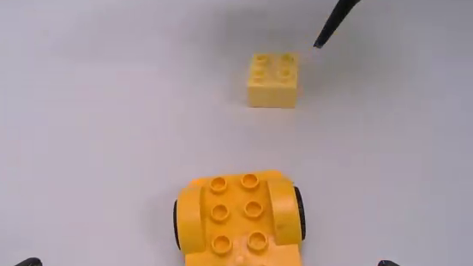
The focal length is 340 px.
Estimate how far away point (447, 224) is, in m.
0.16
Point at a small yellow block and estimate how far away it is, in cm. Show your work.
Location: (272, 87)
Edge pixels: (271, 106), (273, 54)
Apparent size = √((273 − 271)² + (106 − 54)²) = 52 px
Physical size ≈ 3.6 cm
Distance = focal length × physical size / apparent size = 340 × 3.6 / 52 = 23.5 cm
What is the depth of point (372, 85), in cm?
22.8
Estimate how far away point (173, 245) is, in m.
0.18
